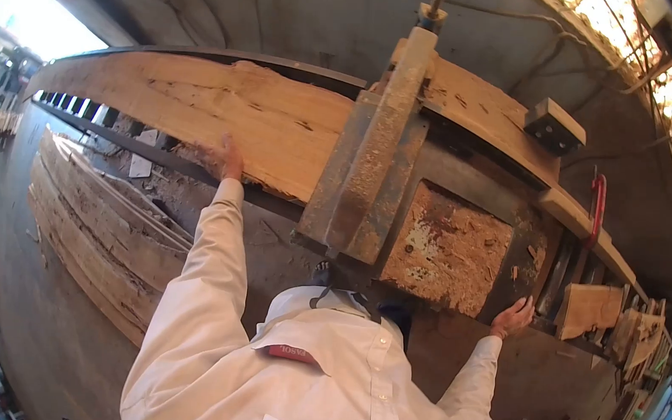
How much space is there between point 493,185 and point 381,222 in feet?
1.191

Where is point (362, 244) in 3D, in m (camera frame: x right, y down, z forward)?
(0.057, 0.074, 0.550)

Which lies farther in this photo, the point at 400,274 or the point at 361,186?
the point at 400,274

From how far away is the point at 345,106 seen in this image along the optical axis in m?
0.592

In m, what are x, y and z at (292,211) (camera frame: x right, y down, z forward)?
(-0.103, 0.003, 0.616)

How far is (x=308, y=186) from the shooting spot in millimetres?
573

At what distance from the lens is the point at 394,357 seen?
1.263ft

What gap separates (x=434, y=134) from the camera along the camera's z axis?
2.004ft

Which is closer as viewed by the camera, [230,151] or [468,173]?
[230,151]

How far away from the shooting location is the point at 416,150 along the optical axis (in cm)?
57.6

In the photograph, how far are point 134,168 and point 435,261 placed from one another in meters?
2.248

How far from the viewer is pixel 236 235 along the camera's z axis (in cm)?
46.7

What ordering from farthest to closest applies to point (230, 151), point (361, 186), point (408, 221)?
point (408, 221) > point (230, 151) > point (361, 186)

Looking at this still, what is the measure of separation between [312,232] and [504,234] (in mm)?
515

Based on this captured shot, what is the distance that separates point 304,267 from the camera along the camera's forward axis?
4.991 feet

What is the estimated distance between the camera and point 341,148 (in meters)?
0.574

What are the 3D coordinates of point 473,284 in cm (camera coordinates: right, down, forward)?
(36.9, 19.4, 60.3)

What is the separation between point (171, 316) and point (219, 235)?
197 mm

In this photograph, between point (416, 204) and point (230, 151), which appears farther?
point (416, 204)

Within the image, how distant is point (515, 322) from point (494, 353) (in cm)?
12.3

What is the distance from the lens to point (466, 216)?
62.2 cm

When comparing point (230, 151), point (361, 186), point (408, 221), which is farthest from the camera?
point (408, 221)

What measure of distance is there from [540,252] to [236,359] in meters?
0.809
